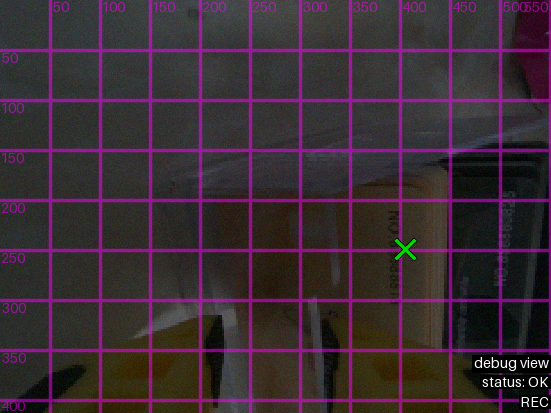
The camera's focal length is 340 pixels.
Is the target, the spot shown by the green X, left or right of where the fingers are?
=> right
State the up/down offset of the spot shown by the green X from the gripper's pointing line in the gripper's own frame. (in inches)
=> up by 1.2 inches
